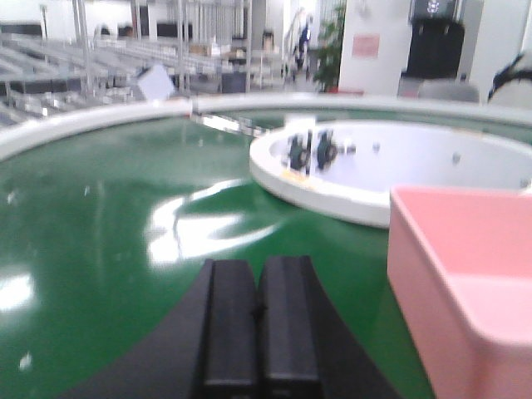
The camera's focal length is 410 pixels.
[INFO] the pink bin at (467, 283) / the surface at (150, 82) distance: 160 cm
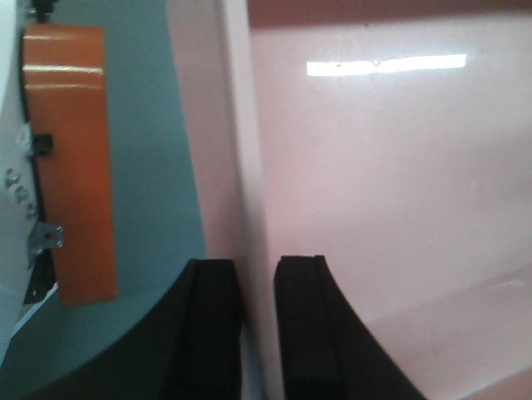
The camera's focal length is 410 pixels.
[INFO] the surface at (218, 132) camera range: 12 cm
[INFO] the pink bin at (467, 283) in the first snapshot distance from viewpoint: 46 cm
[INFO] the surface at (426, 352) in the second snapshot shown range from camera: 21 cm
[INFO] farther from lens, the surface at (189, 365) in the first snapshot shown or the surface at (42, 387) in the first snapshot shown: the surface at (42, 387) in the first snapshot shown
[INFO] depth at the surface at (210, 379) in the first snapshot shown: 8 cm
